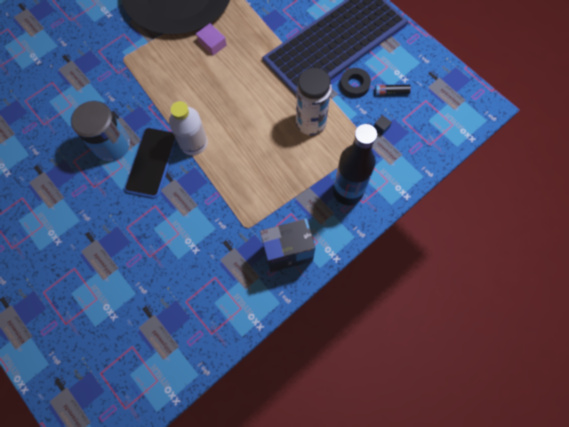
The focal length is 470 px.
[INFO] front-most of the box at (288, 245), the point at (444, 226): The box at (288, 245)
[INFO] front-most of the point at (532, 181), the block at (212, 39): The block at (212, 39)
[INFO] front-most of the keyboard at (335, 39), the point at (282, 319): The point at (282, 319)
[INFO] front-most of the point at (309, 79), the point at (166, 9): The point at (309, 79)
